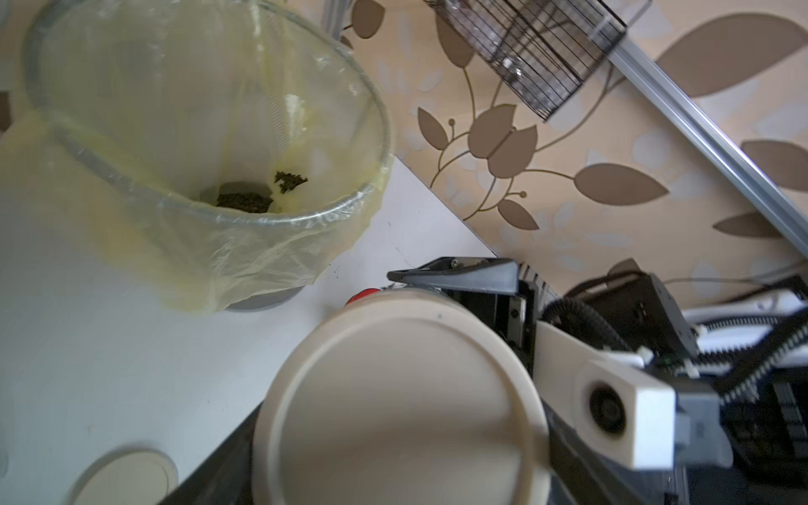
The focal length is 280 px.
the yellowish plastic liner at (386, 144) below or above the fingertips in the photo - Above
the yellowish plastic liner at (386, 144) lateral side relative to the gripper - Left
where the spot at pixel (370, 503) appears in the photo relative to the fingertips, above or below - Below
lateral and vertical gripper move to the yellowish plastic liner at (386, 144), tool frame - Left 1 in, up 2 in
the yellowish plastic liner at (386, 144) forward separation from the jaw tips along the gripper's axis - 10 in
